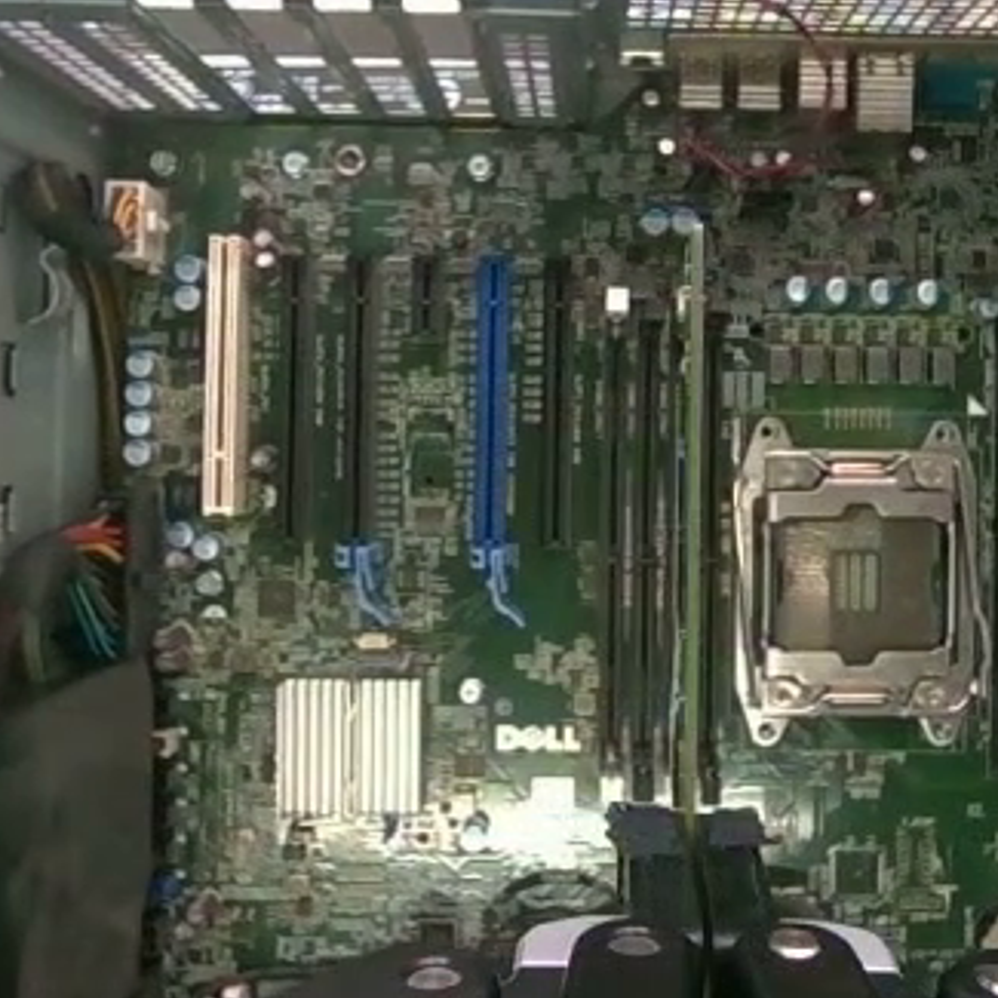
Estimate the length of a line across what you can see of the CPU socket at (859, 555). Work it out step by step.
True size: about 8.3 cm
Opposite edges: (859, 452), (859, 717)
Apparent size = 717 - 452 = 265 px
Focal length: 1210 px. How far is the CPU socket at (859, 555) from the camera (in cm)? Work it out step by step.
Depth = focal length * true size / apparent size = 1210 * 8.3 / 265 = 37.9 cm
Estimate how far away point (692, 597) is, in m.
0.38
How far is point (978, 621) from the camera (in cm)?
38.1
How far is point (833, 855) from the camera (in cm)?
38.2
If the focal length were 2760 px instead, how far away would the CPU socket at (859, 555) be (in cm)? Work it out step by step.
Depth = focal length * true size / apparent size = 2760 * 8.3 / 265 = 86.4 cm
